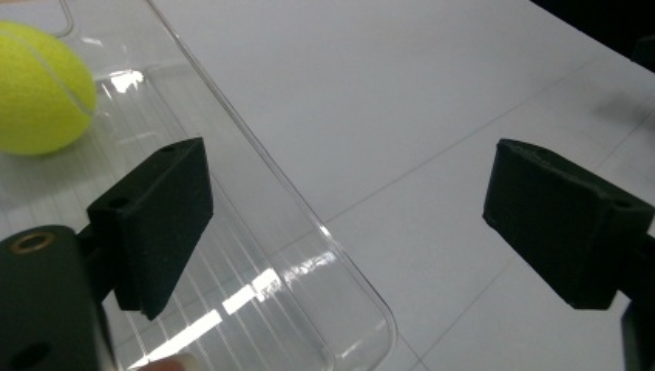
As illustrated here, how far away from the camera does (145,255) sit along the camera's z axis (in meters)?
0.068

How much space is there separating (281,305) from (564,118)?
1.159ft

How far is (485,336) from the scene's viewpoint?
191 mm

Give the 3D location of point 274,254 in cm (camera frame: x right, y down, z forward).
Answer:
(-3.0, 3.9, 19.0)

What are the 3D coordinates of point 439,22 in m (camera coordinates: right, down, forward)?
(0.140, -0.205, 0.418)

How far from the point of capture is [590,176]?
0.240 ft

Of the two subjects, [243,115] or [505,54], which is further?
[505,54]

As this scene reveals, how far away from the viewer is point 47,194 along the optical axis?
0.181 meters

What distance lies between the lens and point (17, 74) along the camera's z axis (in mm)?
154

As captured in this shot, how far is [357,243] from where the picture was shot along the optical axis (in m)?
0.207

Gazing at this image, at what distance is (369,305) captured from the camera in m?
0.186

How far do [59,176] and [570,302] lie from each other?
0.777 feet

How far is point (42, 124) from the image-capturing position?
166 millimetres

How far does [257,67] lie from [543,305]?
0.276m

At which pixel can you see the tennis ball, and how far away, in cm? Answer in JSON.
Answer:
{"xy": [42, 88], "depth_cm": 16.1}

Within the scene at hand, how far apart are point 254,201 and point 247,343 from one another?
0.082 meters

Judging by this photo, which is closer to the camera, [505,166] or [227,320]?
[505,166]

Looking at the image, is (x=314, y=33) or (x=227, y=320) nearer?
(x=227, y=320)
